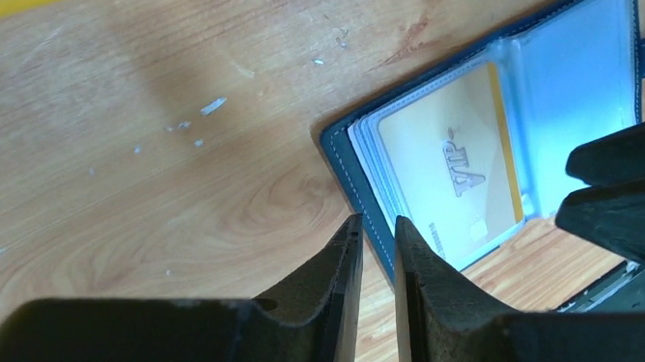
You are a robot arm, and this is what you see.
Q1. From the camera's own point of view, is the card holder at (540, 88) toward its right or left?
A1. right

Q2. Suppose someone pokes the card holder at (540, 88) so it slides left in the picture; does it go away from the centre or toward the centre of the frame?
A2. toward the centre

